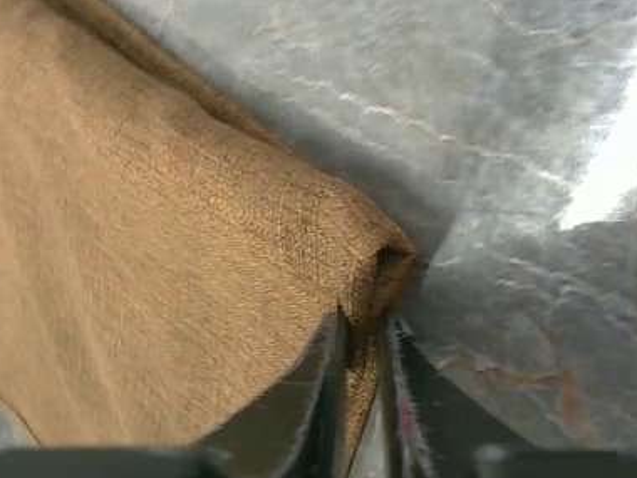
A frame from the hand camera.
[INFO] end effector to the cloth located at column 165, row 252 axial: 49 mm
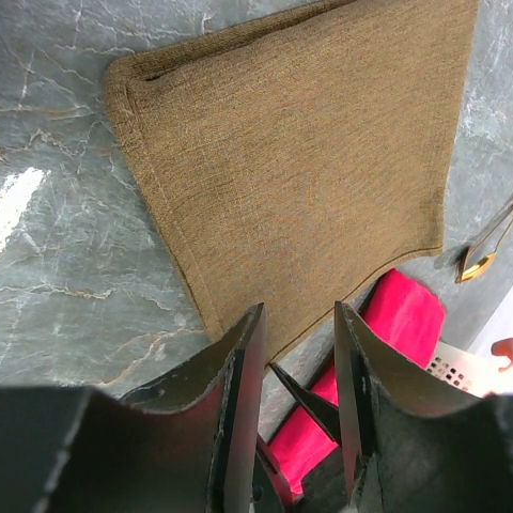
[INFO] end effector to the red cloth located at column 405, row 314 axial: 146 mm
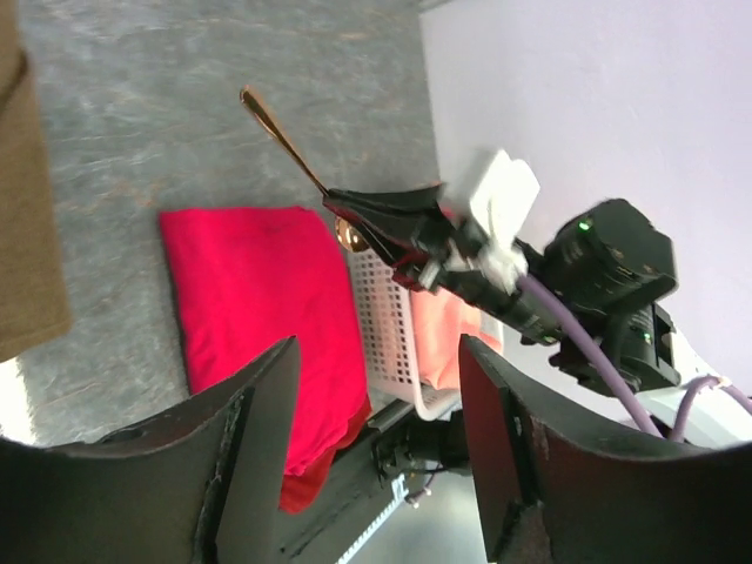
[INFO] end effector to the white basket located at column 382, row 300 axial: 273 mm
